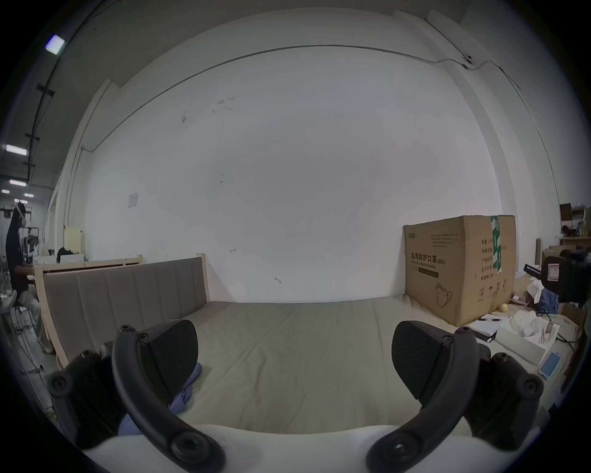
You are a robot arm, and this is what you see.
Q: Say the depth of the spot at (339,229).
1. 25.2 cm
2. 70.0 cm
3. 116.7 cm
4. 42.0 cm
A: 3
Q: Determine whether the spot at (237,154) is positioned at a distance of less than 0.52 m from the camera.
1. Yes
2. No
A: 2
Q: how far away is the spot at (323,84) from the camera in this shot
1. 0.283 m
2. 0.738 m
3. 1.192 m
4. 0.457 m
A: 3
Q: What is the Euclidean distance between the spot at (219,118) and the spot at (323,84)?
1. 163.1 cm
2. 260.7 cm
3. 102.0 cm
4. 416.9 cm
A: 3
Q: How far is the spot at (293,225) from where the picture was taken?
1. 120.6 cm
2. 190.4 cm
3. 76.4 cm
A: 1
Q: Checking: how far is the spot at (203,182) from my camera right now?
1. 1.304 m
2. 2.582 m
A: 1
